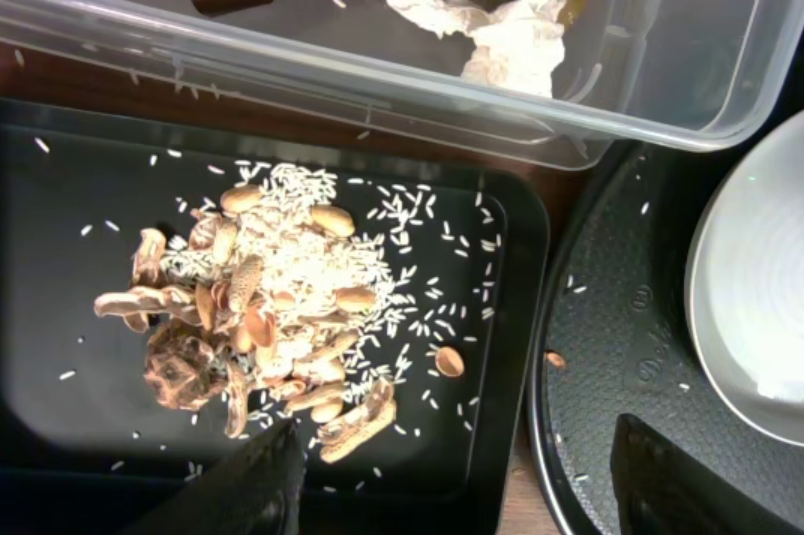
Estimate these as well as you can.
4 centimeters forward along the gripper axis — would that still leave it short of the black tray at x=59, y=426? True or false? True.
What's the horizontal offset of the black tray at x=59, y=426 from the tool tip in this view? Left 195 millimeters.
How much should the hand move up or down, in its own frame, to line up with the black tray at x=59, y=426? Down 99 millimeters.
